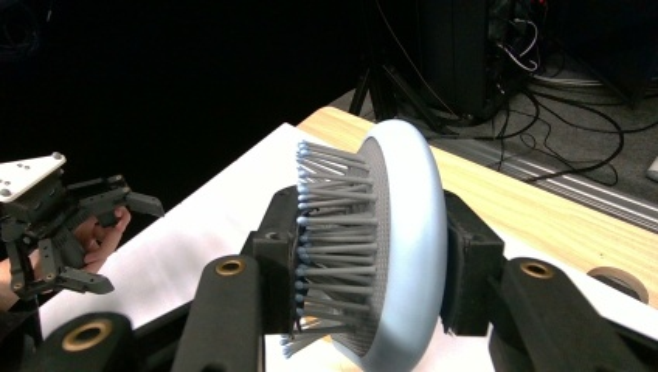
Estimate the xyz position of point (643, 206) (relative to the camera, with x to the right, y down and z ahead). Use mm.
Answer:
(985, 66, 1049)

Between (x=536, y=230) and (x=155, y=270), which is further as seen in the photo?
(x=155, y=270)

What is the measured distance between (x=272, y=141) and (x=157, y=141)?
0.639 metres

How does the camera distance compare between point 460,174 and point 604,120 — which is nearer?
point 460,174

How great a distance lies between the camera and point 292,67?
1.340 meters

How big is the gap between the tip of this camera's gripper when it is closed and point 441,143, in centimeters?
147.8

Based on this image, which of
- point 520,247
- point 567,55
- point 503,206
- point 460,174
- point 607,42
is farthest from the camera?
point 567,55

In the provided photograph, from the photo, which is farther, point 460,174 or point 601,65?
point 601,65

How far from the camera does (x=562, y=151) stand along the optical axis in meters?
1.275

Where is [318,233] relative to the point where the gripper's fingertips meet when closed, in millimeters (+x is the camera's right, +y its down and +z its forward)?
(-11, 6, -24)

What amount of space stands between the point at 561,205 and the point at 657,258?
0.097 meters

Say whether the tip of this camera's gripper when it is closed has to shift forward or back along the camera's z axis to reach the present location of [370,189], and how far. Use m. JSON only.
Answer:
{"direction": "back", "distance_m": 0.019}

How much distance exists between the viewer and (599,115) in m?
1.333

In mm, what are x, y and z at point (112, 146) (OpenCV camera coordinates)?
(-645, -118, 1001)

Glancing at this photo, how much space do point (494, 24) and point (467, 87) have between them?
0.806 ft

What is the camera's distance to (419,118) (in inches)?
63.01

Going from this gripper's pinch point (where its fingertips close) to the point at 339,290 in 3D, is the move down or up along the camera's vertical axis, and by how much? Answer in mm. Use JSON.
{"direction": "down", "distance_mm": 19}

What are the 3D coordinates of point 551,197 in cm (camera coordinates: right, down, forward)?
(27.8, 1.5, 41.7)

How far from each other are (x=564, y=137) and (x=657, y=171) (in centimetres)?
31.0

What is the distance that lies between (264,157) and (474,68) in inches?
41.58

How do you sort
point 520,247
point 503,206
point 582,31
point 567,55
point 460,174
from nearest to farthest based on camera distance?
1. point 520,247
2. point 503,206
3. point 460,174
4. point 582,31
5. point 567,55

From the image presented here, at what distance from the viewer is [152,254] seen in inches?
20.61

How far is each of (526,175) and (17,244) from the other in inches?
54.80

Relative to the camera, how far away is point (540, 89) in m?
1.527

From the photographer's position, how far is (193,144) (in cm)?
117.6

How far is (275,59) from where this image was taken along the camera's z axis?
1.274 meters

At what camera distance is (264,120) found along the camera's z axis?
134.2 cm
